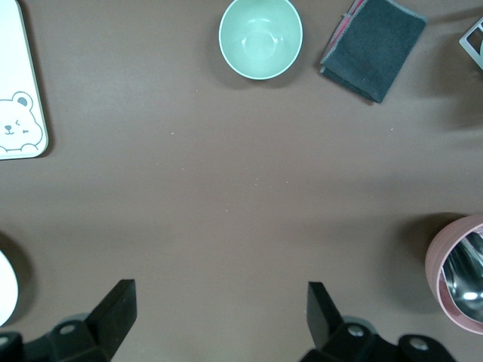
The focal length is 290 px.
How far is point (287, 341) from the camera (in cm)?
57.1
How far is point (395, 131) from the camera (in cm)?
48.7
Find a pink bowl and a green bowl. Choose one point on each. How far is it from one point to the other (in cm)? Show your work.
Pink bowl: pixel (447, 239), depth ≈ 45.3 cm
Green bowl: pixel (260, 30), depth ≈ 45.3 cm
Difference across the image ≈ 43.8 cm
Depth difference = 45.3 − 45.3 = 0.0 cm
Straight-line distance = √(difference across the image² + depth difference²) = √(43.8² + 0.0²) = 43.8 cm
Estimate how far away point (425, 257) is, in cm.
52.8
